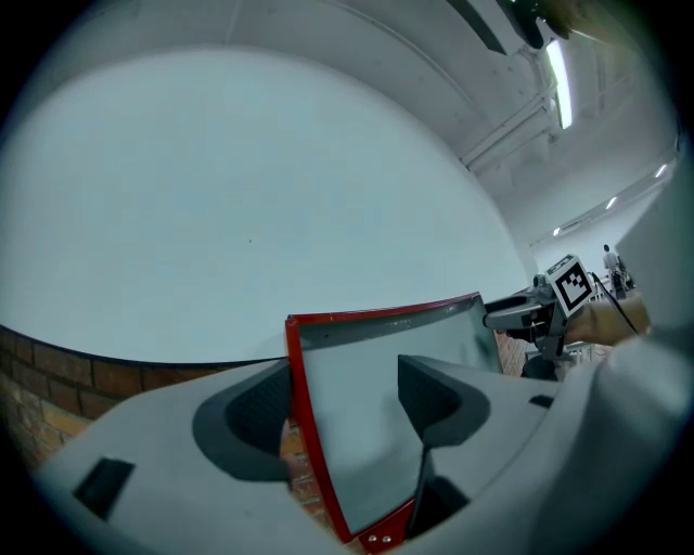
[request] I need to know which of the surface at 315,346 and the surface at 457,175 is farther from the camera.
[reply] The surface at 457,175
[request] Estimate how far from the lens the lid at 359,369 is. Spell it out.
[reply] Twelve centimetres
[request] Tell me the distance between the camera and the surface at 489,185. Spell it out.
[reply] Two hundred one centimetres
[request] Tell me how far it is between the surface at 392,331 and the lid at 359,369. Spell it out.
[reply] Five centimetres
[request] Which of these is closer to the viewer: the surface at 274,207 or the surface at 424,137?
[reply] The surface at 274,207
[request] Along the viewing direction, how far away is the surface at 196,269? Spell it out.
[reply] Eleven centimetres
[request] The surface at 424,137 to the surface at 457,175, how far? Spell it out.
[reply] Thirty-two centimetres
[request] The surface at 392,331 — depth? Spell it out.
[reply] Fourteen centimetres
